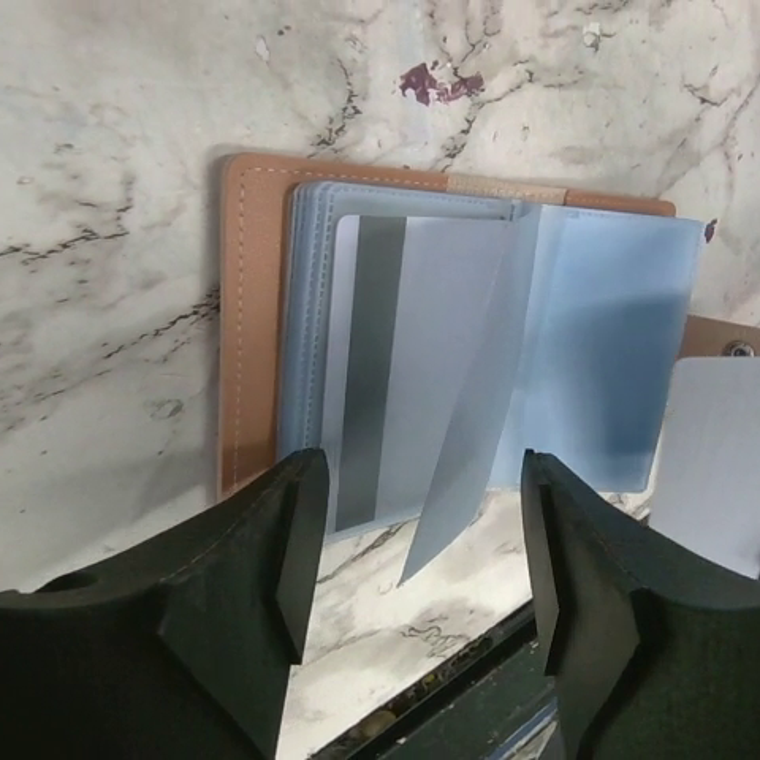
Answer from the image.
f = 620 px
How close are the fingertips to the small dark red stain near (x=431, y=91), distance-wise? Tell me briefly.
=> Straight-line range from the fingertips to the small dark red stain near (x=431, y=91): 9.2 centimetres.
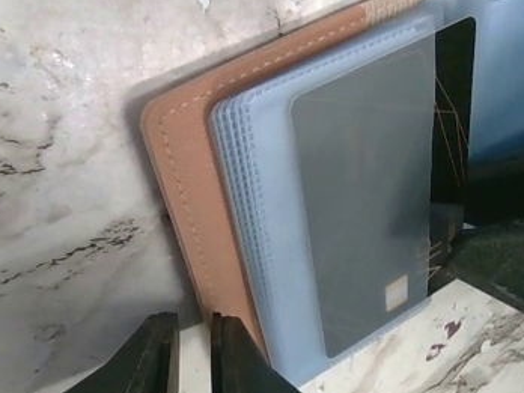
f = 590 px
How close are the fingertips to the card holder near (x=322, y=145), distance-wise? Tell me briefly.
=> Straight-line range from the fingertips to the card holder near (x=322, y=145): 5.5 centimetres.
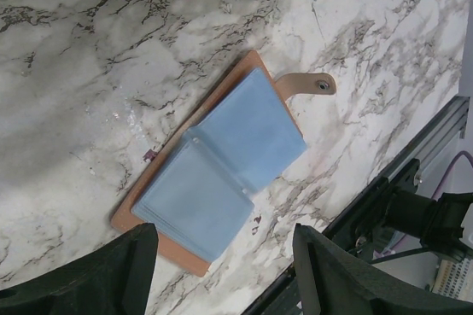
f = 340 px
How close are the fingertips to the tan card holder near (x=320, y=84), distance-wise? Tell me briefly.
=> Straight-line range from the fingertips to the tan card holder near (x=320, y=84): 16.8 centimetres.
